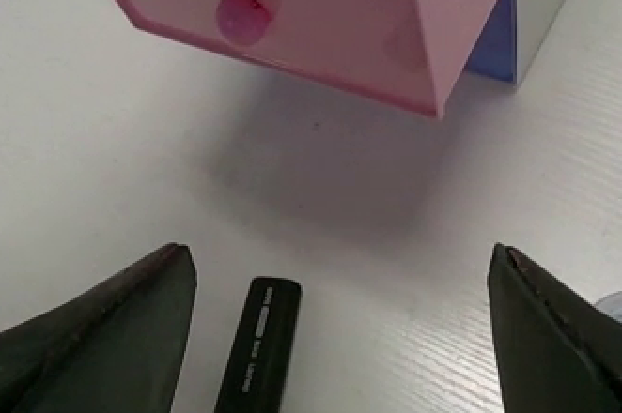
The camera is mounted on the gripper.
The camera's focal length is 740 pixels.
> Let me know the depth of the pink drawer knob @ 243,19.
26.1cm
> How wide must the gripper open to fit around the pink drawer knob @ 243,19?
1.8cm
